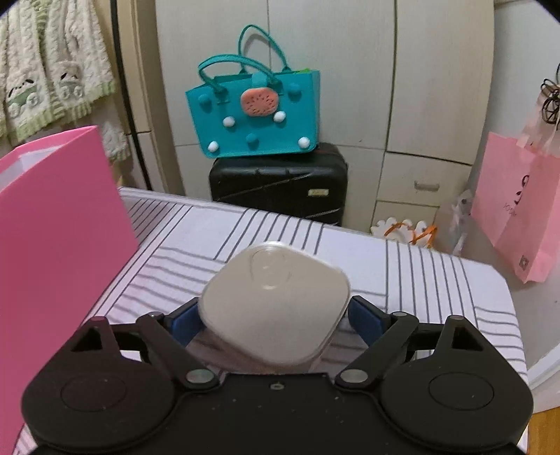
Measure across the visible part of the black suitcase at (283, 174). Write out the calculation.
Actual size ≈ 34.3 cm
Edge pixels: (215, 160), (346, 187)
Size in the image = √((346 - 215)² + (187 - 160)²) = 134 px
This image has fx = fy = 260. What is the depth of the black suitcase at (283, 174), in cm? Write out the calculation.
Distance from the camera = focal length × actual size / size in the image = 260 × 34.3 / 134 = 66.6 cm
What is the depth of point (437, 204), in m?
0.829
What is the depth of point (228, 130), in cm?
59.6
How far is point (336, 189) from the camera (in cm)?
62.3
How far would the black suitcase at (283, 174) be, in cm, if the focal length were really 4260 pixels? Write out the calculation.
Distance from the camera = focal length × actual size / size in the image = 4260 × 34.3 / 134 = 1090.4 cm
